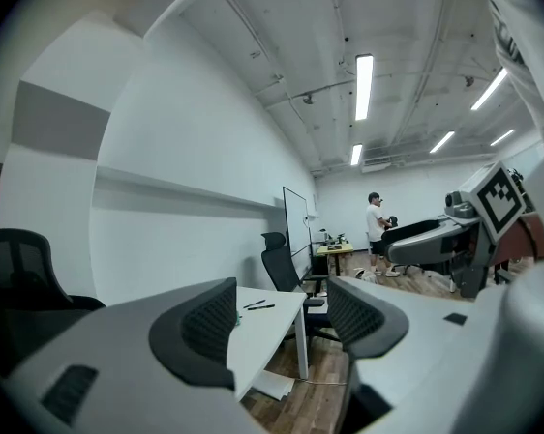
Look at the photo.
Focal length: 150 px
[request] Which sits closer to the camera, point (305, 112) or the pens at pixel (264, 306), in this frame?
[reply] The pens at pixel (264, 306) is nearer the lens.
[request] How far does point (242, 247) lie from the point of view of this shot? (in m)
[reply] The camera is 1.442 m from point (242, 247).
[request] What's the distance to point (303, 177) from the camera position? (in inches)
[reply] About 148.4 in from the camera.
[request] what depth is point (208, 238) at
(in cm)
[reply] Its depth is about 108.2 cm.
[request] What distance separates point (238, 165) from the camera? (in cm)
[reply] Approximately 126.3 cm.
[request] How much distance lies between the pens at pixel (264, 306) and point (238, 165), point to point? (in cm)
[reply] About 112.2 cm, straight-line.
